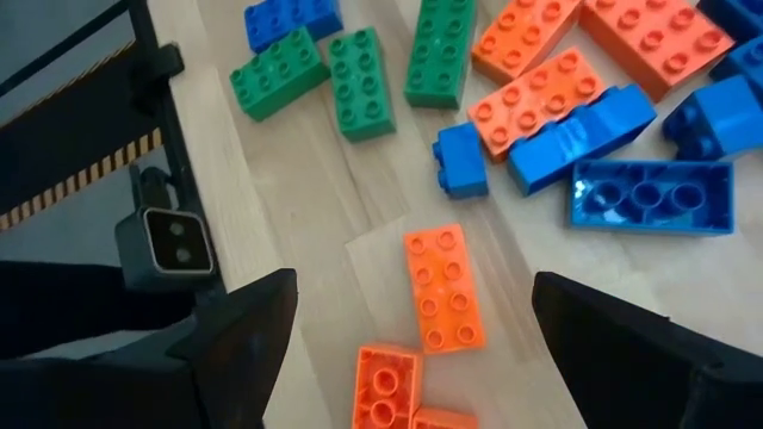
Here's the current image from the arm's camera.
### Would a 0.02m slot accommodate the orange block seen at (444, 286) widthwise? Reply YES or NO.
NO

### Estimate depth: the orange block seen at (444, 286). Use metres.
around 0.199m

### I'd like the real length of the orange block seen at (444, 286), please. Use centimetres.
around 6.2cm

